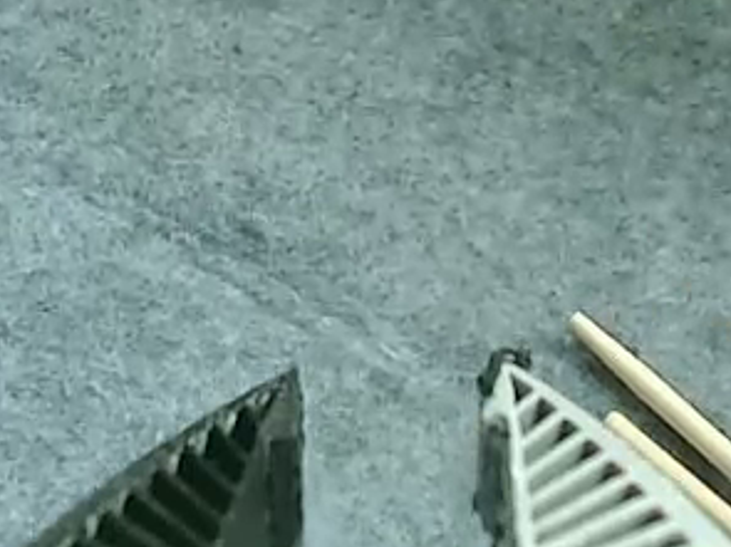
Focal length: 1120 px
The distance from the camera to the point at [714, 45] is 27.5 cm.
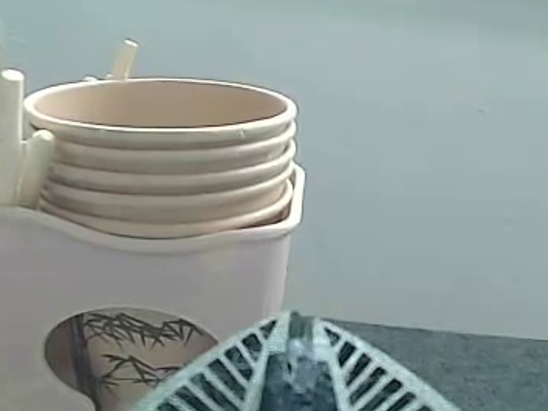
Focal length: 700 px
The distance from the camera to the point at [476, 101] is 42.9 cm.
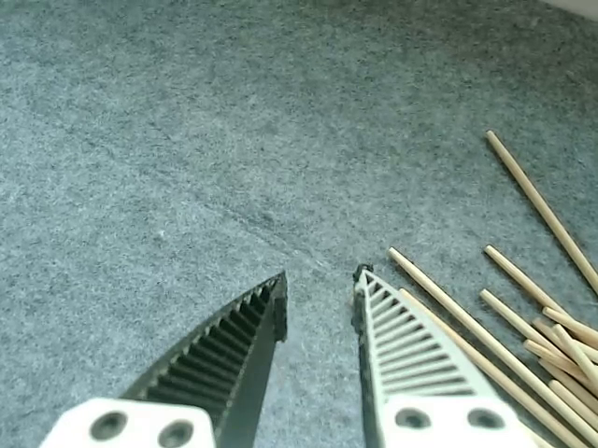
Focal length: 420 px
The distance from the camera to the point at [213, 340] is 10.0 cm.
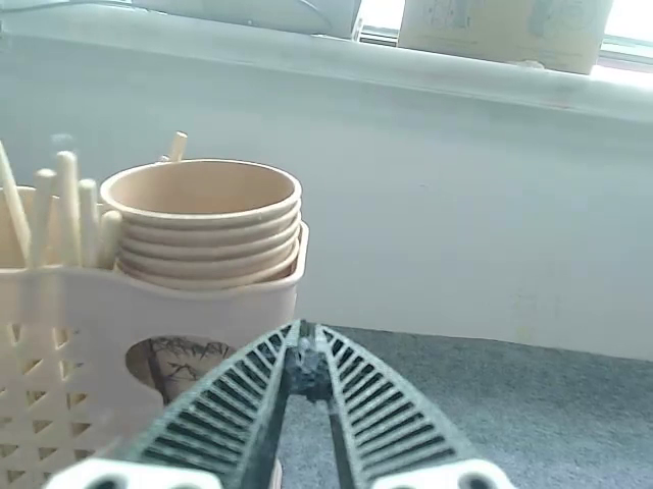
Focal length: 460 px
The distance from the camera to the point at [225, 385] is 10.4 cm.
